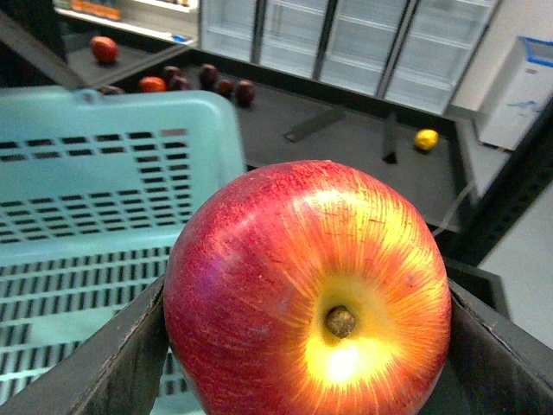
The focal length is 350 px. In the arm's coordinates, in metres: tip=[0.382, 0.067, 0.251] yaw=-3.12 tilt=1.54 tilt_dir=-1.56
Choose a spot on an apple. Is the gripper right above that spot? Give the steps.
Apple: at (285, 260)
Spot straight below the gripper: (303, 288)
Error right in the picture ≈ -0.010 m
Error up in the picture ≈ -0.019 m (as if seen from straight overhead; perspective puts the point's pixel above the landing spot)
Picture right, in the arm's axes = (cos(yaw), sin(yaw)) = (cos(-3.12), sin(-3.12)) = (-1.000, -0.022)
Picture up, in the arm's axes = (-sin(yaw), cos(yaw)) = (0.022, -1.000)
Move = error right × picture right + error up × picture up = -0.010 × (-1.000, -0.022) + (-0.019) × (0.022, -1.000) = (0.010, 0.019) m
Target = tip + move = (0.382, 0.067) + (0.010, 0.019) = (0.392, 0.086) m
Length of the move = √(0.010² + 0.019²) = 0.021 m
Lined up (within 0.02 m)? 0.021 ≥ 0.02, so no
